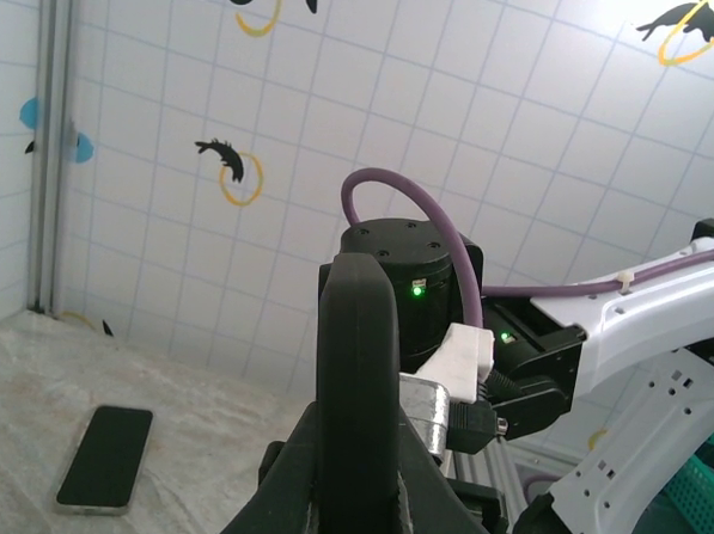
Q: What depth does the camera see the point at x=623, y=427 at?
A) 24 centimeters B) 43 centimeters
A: B)
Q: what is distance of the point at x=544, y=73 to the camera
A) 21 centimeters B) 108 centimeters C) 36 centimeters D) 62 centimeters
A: D)
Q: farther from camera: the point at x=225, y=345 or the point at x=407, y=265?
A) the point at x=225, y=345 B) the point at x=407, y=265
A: A)
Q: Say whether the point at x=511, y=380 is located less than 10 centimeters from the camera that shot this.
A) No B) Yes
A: A)
